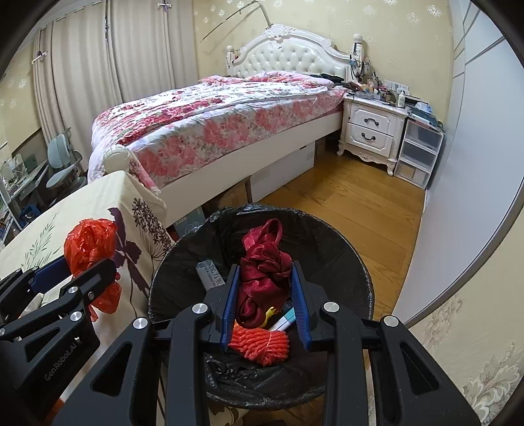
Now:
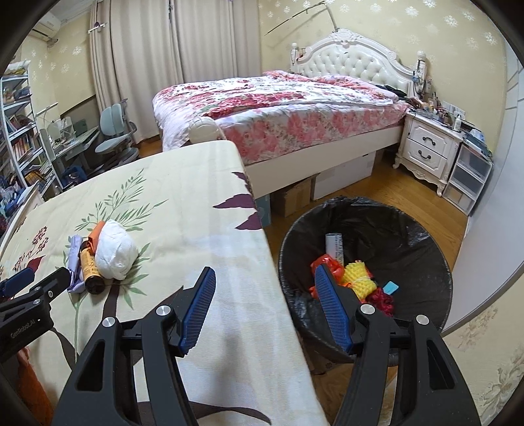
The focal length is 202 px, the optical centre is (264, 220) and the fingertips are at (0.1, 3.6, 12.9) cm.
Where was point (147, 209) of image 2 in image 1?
[50, 257]
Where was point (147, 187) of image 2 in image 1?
[53, 234]
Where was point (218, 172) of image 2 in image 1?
[99, 210]
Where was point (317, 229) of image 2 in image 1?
[203, 247]
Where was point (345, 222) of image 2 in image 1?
[236, 234]
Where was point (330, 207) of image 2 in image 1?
[211, 222]
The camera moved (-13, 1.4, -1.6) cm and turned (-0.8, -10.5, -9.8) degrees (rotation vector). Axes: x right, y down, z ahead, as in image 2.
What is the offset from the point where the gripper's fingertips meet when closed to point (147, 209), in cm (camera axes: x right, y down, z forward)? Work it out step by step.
Match in image 1: (50, 257)
Lens distortion: too large to triangulate
Depth ≈ 22.7 cm
Right of the camera ≈ -15.0 cm
Down from the camera ≈ -1.4 cm
Offset = (right, down, depth) - fingertips = (-15.0, -1.4, 22.7) - (0.1, 3.6, 12.9) = (-15.1, -5.0, 9.8) cm
Would the fingertips close on that exact spot? no
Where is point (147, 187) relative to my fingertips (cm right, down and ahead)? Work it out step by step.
Match in image 1: (53, 234)
Lens distortion: too large to triangulate
Depth ≈ 26.7 cm
Right of the camera ≈ -17.8 cm
Down from the camera ≈ -5.0 cm
Offset = (right, down, depth) - fingertips = (-17.8, -5.0, 26.7) - (0.1, 3.6, 12.9) = (-17.9, -8.6, 13.8) cm
Would the fingertips close on that exact spot? no
